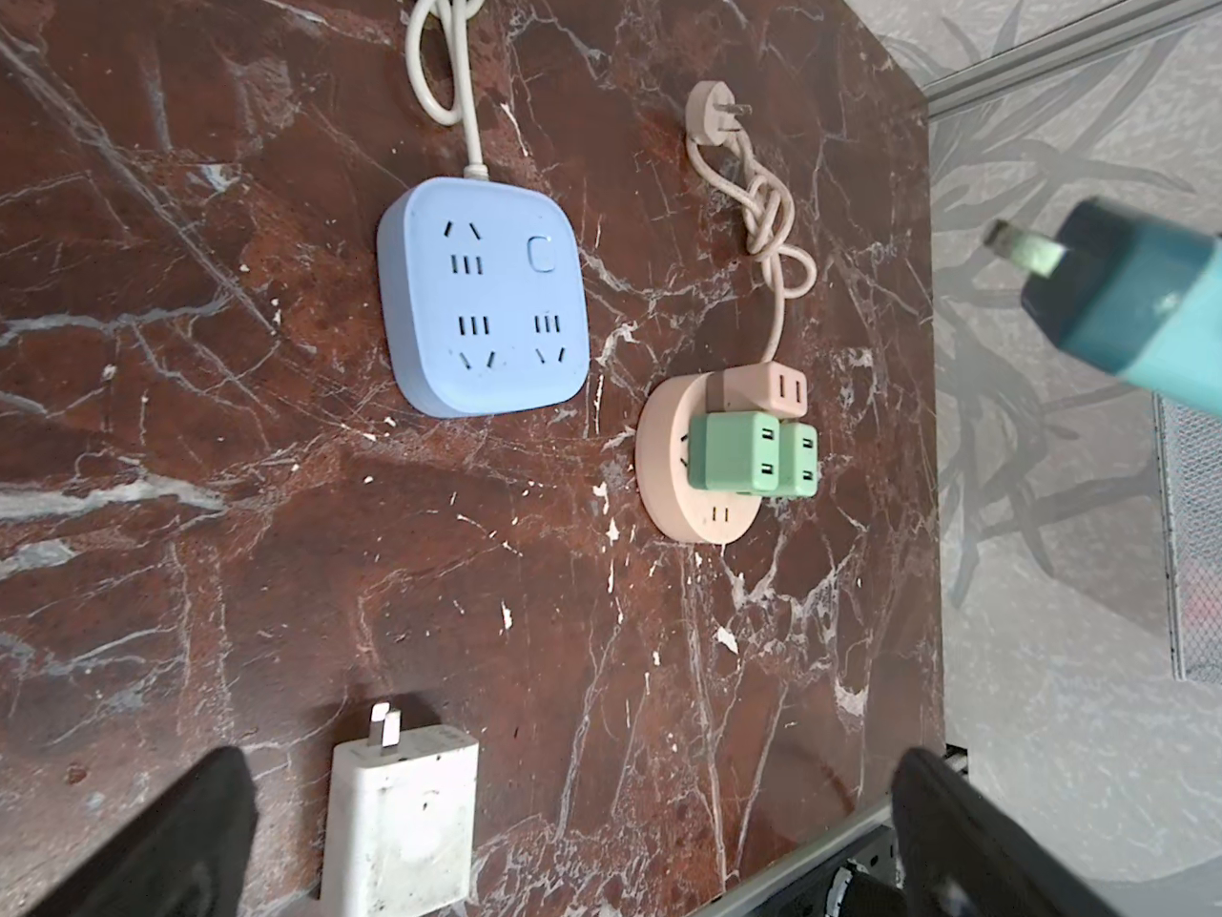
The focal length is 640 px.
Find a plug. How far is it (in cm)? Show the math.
Pixel: (767, 387)
Endpoints: (710, 382), (806, 393)
Apparent span = √((806 − 710)² + (393 − 382)²) = 97 px
Physical span ≈ 5.6 cm
Distance = focal length × physical span ÷ apparent span = 640 × 5.6 ÷ 97 = 36.9 cm
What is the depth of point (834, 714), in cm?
53.6
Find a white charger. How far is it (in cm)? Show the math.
Pixel: (404, 777)
Endpoints: (329, 818), (472, 830)
Apparent span = √((472 − 329)² + (830 − 818)²) = 144 px
Physical span ≈ 5.7 cm
Distance = focal length × physical span ÷ apparent span = 640 × 5.7 ÷ 144 = 25.3 cm
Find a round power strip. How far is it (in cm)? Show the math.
Pixel: (696, 514)
Endpoints: (655, 389), (719, 543)
Apparent span = √((719 − 655)² + (543 − 389)²) = 167 px
Physical span ≈ 9.6 cm
Distance = focal length × physical span ÷ apparent span = 640 × 9.6 ÷ 167 = 36.8 cm
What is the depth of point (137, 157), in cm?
22.8
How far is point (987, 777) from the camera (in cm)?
71.0
